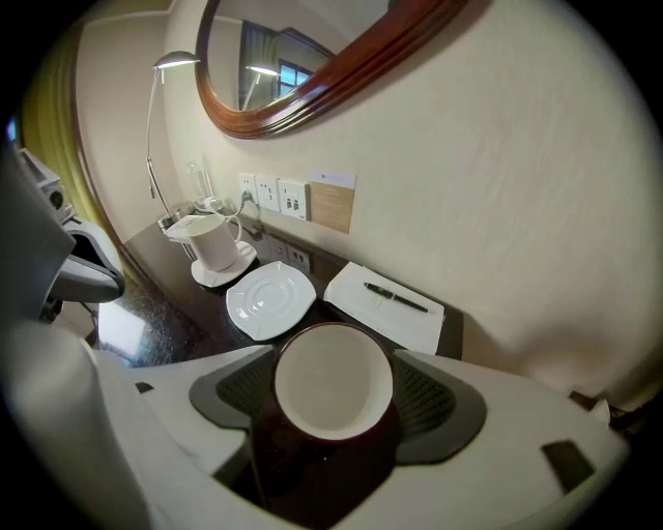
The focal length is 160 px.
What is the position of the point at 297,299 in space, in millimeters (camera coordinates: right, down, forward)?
(-59, 52, 251)

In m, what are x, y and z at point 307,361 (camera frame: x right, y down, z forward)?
(-0.017, 0.062, 0.093)

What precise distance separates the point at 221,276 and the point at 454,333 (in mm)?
447

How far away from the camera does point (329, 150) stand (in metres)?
0.242

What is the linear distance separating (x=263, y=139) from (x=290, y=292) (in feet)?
1.189

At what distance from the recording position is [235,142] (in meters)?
0.338

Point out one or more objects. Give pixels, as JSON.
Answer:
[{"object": "cup", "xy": [333, 378]}]

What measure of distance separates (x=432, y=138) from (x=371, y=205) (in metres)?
0.143

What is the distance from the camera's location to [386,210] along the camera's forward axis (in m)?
0.253

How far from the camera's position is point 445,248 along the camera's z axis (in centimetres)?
22.7

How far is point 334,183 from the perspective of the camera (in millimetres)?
276

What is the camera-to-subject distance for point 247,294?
0.826 ft

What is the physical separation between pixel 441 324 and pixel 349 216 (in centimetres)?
26.5

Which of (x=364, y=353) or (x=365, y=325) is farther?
(x=365, y=325)

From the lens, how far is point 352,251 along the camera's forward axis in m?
0.341

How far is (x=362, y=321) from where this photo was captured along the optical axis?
0.776ft

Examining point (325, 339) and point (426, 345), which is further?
point (426, 345)

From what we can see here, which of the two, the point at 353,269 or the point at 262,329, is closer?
the point at 262,329
